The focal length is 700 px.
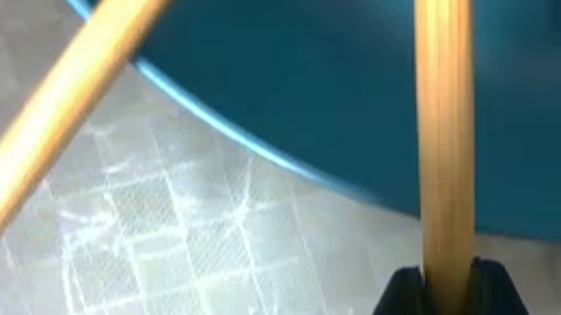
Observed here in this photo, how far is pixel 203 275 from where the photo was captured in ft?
0.53

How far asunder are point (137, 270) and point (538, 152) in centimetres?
9.3

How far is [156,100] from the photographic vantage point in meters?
0.16

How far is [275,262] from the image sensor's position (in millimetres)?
158

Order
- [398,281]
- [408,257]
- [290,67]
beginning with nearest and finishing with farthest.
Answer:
[398,281] < [290,67] < [408,257]

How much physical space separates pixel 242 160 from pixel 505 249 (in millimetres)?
60

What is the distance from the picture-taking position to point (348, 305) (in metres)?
0.16

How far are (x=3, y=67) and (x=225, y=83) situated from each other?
0.07 meters

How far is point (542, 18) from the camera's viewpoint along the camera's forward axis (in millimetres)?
132

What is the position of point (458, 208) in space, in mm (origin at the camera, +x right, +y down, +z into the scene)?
(21, 6, 82)

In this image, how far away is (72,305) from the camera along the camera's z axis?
169 mm

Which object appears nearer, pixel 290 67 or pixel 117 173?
pixel 290 67

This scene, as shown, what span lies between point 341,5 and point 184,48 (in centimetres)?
4.0

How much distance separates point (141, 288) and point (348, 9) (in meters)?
0.08

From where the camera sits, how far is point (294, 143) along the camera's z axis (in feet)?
0.34

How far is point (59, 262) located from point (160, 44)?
77mm

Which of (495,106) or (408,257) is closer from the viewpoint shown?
(495,106)

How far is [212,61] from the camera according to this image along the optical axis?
111mm

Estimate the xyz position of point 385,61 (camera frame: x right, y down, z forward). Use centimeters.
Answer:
(2.0, -1.8, 13.0)

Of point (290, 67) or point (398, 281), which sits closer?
point (398, 281)

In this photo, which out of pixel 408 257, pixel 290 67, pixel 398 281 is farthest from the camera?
pixel 408 257

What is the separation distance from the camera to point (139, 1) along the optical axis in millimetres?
97

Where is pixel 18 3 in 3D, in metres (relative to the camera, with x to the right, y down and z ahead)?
(-0.054, -0.033, 0.159)
